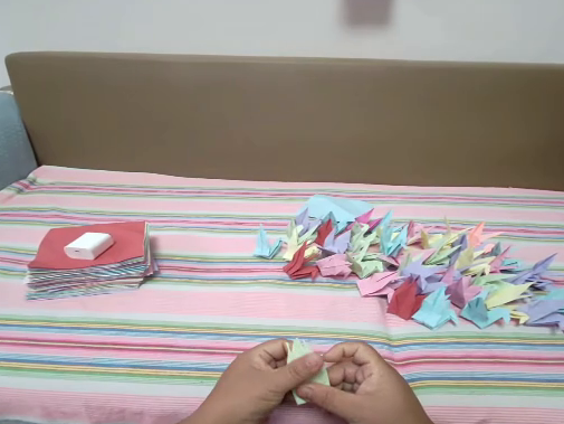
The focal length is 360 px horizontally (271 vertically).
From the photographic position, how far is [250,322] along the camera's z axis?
1.405 ft

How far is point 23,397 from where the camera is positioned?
348 mm

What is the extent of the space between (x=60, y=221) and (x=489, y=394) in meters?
0.73

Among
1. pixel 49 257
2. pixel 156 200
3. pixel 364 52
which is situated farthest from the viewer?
pixel 364 52

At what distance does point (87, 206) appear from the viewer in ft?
2.35

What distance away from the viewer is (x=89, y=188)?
760 mm

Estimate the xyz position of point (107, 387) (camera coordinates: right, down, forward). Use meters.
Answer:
(-0.178, 0.237, 0.347)

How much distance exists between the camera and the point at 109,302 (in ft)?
1.51

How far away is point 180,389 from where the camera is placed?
1.130 feet

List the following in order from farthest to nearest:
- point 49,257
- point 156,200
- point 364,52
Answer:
1. point 364,52
2. point 156,200
3. point 49,257

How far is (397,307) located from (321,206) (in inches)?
12.40

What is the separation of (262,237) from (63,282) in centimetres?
27.6

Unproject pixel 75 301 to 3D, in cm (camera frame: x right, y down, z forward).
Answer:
(-27.3, 15.9, 46.2)

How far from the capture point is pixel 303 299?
47.3cm

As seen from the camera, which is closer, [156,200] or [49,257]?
[49,257]

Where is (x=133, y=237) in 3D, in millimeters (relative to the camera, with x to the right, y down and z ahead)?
(-220, 51, 524)

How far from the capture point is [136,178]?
823 mm

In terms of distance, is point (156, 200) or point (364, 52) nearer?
point (156, 200)

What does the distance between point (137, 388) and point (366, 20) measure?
104.3cm

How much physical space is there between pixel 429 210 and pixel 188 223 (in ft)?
1.61

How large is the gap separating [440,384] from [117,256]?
0.43 meters

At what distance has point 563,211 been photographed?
0.76m
